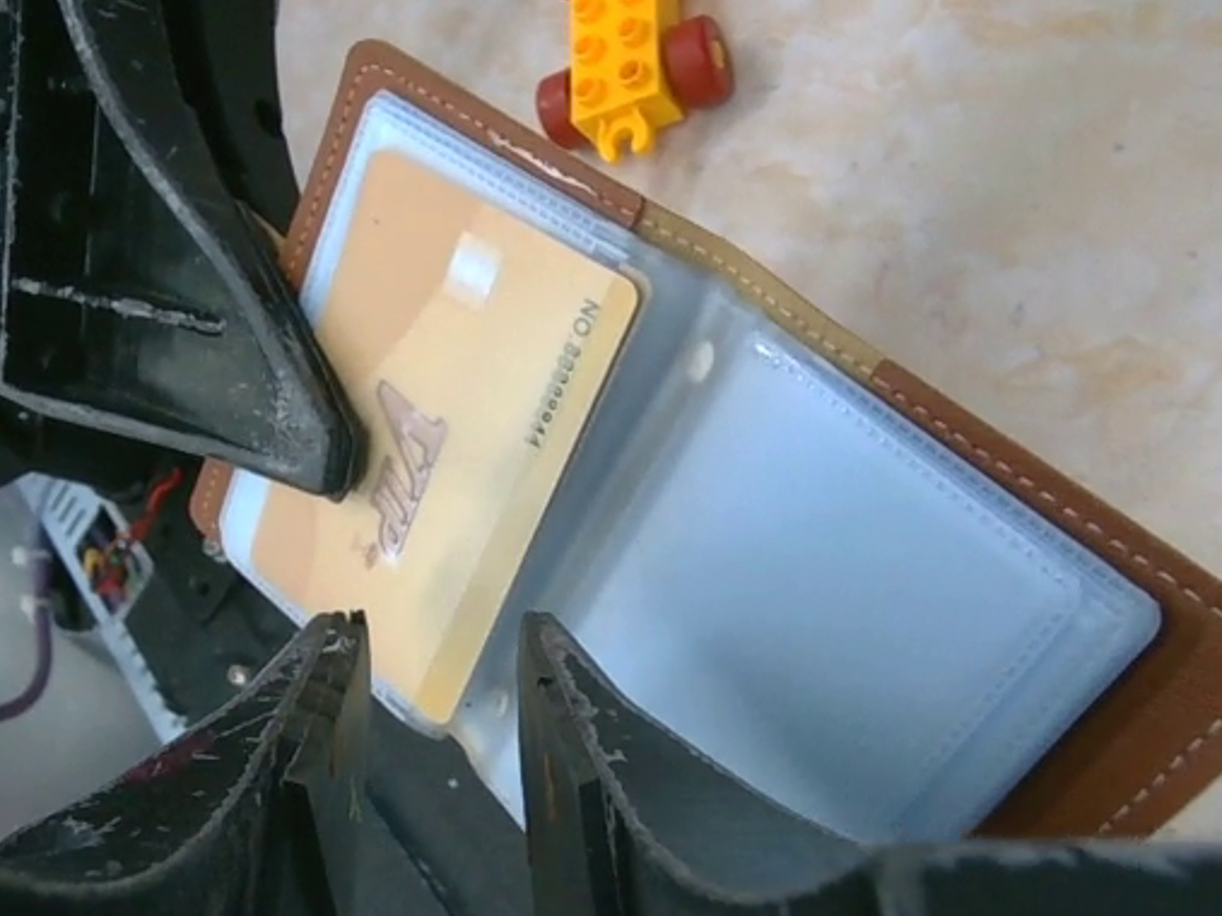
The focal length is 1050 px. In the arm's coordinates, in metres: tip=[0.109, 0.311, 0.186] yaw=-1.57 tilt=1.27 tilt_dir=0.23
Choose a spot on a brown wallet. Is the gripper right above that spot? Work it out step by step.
Brown wallet: at (1218, 680)
Spot straight below the gripper: (817, 730)
Gap right in the image ~ 0.091 m
Gap up in the image ~ -0.011 m, after correcting for the viewing angle (in raw pixels, the point is above the landing spot)
Image right, in the arm's axes = (cos(yaw), sin(yaw)) = (cos(-1.57), sin(-1.57)) = (0.001, -1.000)
Image up, in the arm's axes = (-sin(yaw), cos(yaw)) = (1.000, 0.001)
Move = gap right * image right + gap up * image up = 0.091 * (0.001, -1.000) + (-0.011) * (1.000, 0.001) = (-0.011, -0.091) m
New position = tip + move = (0.109, 0.311) + (-0.011, -0.091) = (0.098, 0.220) m
Length of the move = sqrt((-0.011)**2 + (-0.091)**2) = 0.092 m
Lined up (within 0.02 m)? 0.092 >= 0.02, so no
